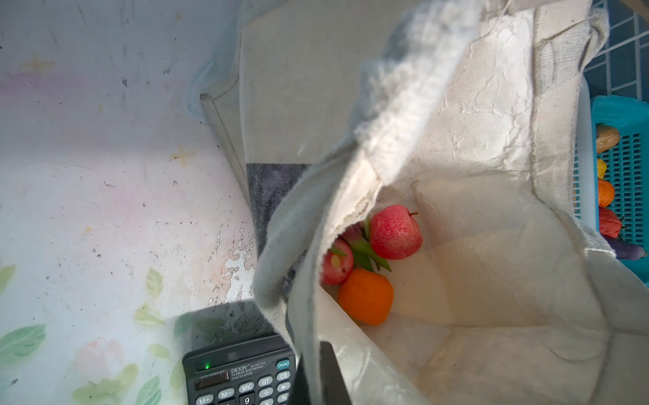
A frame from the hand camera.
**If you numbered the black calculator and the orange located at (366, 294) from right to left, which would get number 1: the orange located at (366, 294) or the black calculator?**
the orange

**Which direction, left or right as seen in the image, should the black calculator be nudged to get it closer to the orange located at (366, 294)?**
right

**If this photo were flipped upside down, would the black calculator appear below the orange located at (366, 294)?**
no

